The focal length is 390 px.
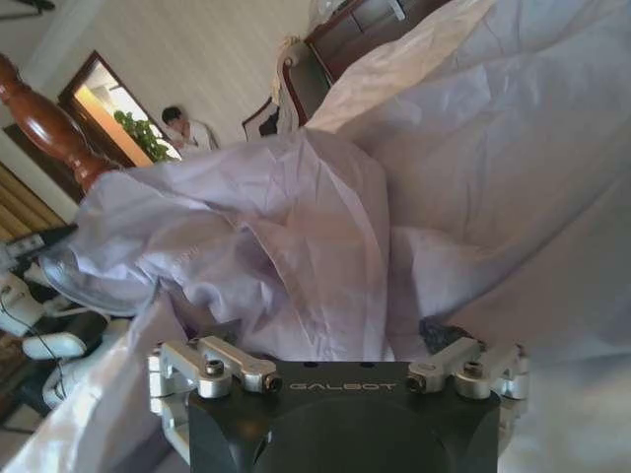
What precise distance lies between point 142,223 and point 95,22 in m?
4.600

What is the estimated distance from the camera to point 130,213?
14.73 inches

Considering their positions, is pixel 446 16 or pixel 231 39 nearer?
pixel 446 16

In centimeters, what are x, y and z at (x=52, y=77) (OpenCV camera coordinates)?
(-299.5, -187.5, 443.3)

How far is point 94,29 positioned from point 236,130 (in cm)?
174.8

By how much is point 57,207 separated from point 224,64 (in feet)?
9.203

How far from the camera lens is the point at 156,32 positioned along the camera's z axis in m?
3.745

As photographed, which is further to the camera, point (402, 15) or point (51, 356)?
point (402, 15)

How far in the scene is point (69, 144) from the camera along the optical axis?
742mm

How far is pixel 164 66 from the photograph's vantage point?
3943mm

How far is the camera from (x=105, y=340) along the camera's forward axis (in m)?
2.143

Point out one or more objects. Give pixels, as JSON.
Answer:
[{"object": "cloth", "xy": [325, 228]}]

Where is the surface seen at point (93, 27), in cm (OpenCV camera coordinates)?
(-222.9, -216.9, 391.0)

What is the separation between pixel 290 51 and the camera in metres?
2.819

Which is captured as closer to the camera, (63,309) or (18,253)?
(18,253)

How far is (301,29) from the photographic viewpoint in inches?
131.85

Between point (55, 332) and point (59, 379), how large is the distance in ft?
0.934

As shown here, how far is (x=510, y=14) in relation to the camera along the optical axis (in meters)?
0.366
